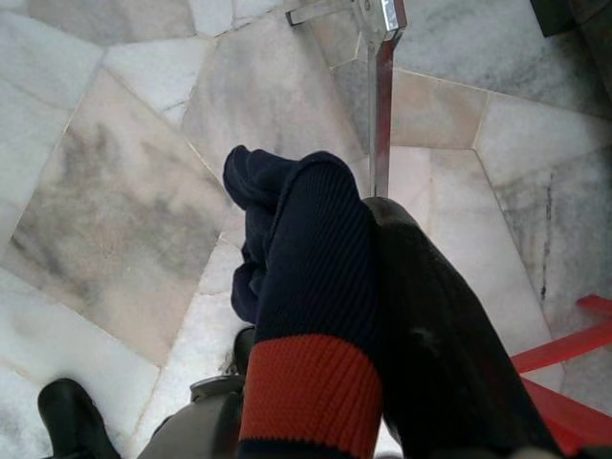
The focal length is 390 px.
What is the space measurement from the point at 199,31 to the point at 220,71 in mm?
84

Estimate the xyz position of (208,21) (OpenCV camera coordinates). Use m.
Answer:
(-0.178, -0.365, 0.687)

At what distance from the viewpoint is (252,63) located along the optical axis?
26.95 inches

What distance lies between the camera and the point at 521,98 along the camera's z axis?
72.3 centimetres

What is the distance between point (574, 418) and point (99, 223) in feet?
2.325

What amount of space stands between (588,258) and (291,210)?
816 mm

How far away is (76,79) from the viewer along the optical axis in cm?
66.5

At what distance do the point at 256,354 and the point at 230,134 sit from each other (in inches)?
25.24

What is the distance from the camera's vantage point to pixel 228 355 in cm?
63.2

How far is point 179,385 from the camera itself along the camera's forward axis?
622mm

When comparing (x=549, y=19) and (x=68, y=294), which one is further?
(x=549, y=19)

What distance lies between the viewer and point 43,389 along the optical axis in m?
0.597

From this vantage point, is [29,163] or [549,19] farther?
[549,19]

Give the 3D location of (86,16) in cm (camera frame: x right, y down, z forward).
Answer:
(-39.4, -36.9, 67.8)

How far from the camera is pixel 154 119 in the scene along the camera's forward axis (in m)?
0.665

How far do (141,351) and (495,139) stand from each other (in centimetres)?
72.5

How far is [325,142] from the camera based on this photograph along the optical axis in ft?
2.228

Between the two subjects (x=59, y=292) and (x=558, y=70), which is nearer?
(x=59, y=292)

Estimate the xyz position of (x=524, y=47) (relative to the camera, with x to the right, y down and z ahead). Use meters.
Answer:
(0.414, -0.339, 0.733)

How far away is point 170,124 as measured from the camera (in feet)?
2.184
